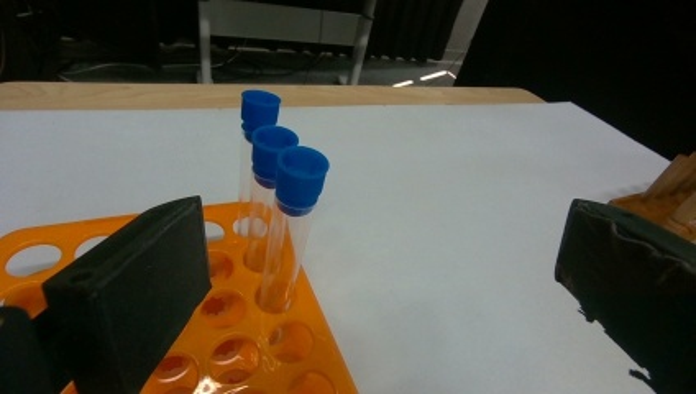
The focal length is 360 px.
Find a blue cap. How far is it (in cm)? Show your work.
Pixel: (274, 138)
Endpoints: (254, 178), (281, 127)
Size in the image = sqrt((281 - 254)^2 + (178 - 127)^2) = 58 px
Physical size ≈ 2.1 cm
Distance from the camera = focal length * physical size / size in the image = 360 * 2.1 / 58 = 13.0 cm
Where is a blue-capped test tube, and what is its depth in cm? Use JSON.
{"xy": [260, 100], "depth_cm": 14.7}
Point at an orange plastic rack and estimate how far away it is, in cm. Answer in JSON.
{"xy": [247, 350], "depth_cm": 14.1}
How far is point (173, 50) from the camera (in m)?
1.905
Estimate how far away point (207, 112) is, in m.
0.352
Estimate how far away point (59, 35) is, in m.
1.583
